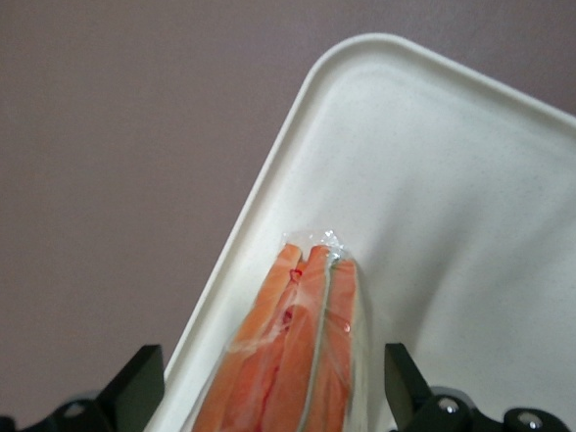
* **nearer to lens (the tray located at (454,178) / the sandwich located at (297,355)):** the sandwich
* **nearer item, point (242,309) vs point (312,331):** point (312,331)
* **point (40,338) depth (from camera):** 261 millimetres
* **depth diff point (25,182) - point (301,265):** 76 millimetres
